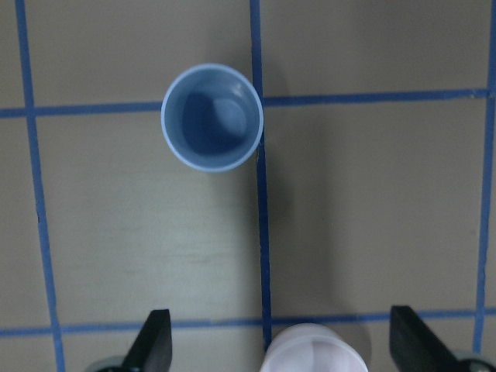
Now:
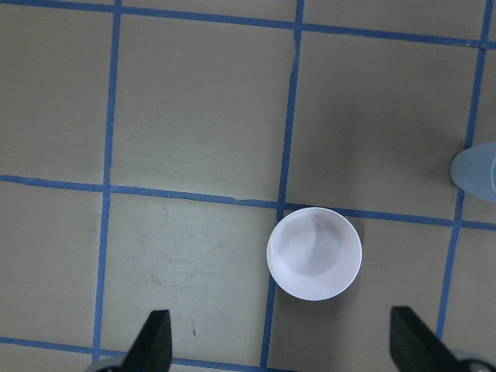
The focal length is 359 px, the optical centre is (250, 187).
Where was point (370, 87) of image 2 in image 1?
[358, 165]
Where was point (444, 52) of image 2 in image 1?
[444, 109]
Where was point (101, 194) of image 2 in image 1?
[50, 337]
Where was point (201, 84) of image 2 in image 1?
[149, 192]
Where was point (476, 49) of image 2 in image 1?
[483, 100]
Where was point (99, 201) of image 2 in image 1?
[50, 346]
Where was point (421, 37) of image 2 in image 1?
[414, 95]
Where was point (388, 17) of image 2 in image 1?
[368, 76]
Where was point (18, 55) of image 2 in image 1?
out of view
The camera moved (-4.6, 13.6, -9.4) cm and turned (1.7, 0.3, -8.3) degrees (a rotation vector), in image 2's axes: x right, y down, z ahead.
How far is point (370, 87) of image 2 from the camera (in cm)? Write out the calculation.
Match in image 1: (358, 165)
Lens distortion: small
Without the rotation = (358, 165) rotated by (-1.7, -0.3, 8.3) degrees = (357, 191)
Shift in y = 191 - 87 = 104 px
Pixels from centre = 191 - 187 = 4 px
Depth = (focal length * move down - pixels from centre * move ahead) / shift = (359 * 13.6 - 4 * (-9.4)) / 104 = (4882.4 - (-37.6)) / 104 = 4920 / 104 = 47.3 cm
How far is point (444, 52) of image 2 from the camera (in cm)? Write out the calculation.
Match in image 1: (444, 109)
Lens distortion: small
Without the rotation = (444, 109) rotated by (-1.7, -0.3, 8.3) degrees = (449, 149)
Shift in y = 149 - 52 = 97 px
Pixels from centre = 149 - 187 = -38 px
Depth = (focal length * move down - pixels from centre * move ahead) / shift = (359 * 13.6 - (-38) * (-9.4)) / 97 = (4882.4 - 357.2) / 97 = 4525.2 / 97 = 46.7 cm
